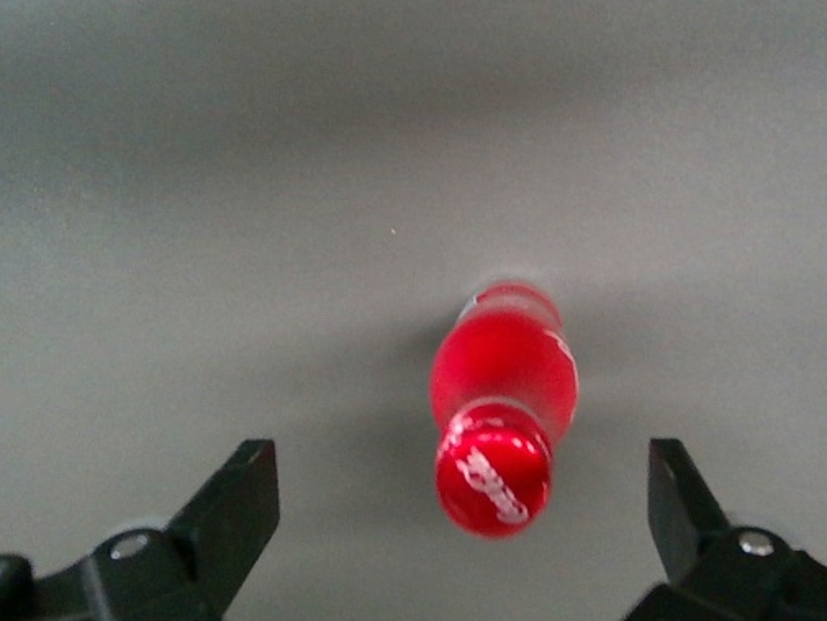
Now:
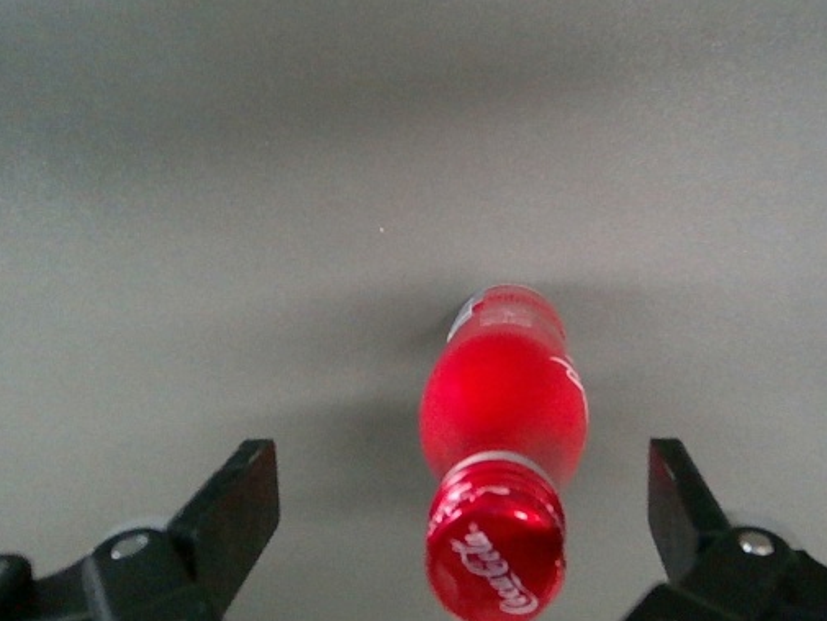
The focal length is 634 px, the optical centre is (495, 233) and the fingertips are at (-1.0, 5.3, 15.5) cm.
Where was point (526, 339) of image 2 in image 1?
[523, 317]
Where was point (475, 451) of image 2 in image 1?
[477, 397]
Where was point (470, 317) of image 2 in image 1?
[475, 305]
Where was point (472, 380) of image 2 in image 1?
[475, 347]
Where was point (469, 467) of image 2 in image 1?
[471, 408]
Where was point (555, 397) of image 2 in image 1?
[548, 362]
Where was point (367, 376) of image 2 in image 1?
[375, 383]
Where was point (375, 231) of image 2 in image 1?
[387, 233]
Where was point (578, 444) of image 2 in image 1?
[569, 404]
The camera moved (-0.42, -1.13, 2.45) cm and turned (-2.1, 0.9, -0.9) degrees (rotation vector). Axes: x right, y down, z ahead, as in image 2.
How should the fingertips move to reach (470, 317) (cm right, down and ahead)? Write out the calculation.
Same point in image 1: (475, 305)
Lens distortion: small
Without the rotation = (475, 305) rotated by (2.1, -0.9, 0.9) degrees = (464, 281)
Disparity in y = 281 - 317 = -36 px
Pixels from centre = 281 - 233 = 48 px
Depth = (focal length × move down - pixels from centre × move ahead) / disparity = (634 × (-1.13) - 48 × 2.45) / (-36) = (-716.42 - 117.6) / (-36) = -834.02 / (-36) = 23.2 cm
Right of the camera = (x - centre x) × depth / focal length = (470 - 495) × 23.2 / 634 = -0.9 cm
Down from the camera = (y - centre y) × depth / focal length = (317 - 233) × 23.2 / 634 = 3.1 cm
From the fingertips = (right, down, depth) - fingertips = (-0.9, 3.1, 23.2) - (-1.0, 5.3, 15.5) = (0.1, -2.2, 7.7) cm
Between the fingers? no
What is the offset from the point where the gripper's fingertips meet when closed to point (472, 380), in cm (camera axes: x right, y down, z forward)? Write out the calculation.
Same point in image 1: (475, 347)
Lens distortion: small
Without the rotation = (475, 347) rotated by (2.1, -0.9, 0.9) degrees = (464, 323)
Disparity in y = 323 - 380 = -57 px
Pixels from centre = 323 - 233 = 90 px
Depth = (focal length × move down - pixels from centre × move ahead) / disparity = (634 × (-1.13) - 90 × 2.45) / (-57) = (-716.42 - 220.5) / (-57) = -936.92 / (-57) = 16.4 cm
Right of the camera = (x - centre x) × depth / focal length = (472 - 495) × 16.4 / 634 = -0.6 cm
Down from the camera = (y - centre y) × depth / focal length = (380 - 233) × 16.4 / 634 = 3.8 cm
From the fingertips = (right, down, depth) - fingertips = (-0.6, 3.8, 16.4) - (-1.0, 5.3, 15.5) = (0.4, -1.5, 0.9) cm
Between the fingers? maybe
